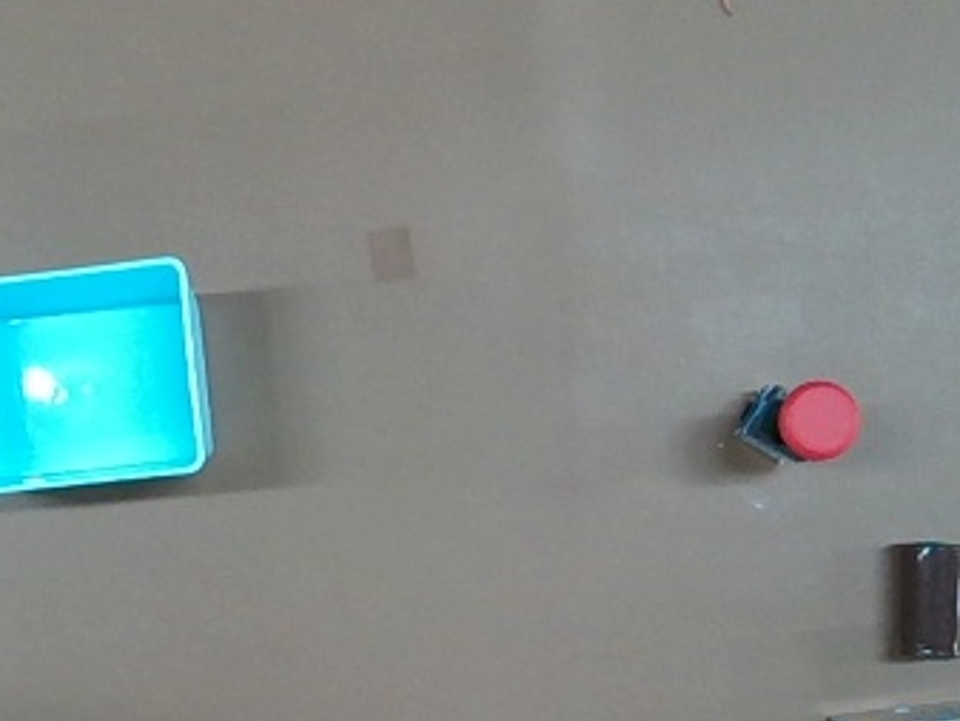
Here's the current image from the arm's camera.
lens-to-red cap distance: 52.9 centimetres
the red cap est. width: 3.8 centimetres
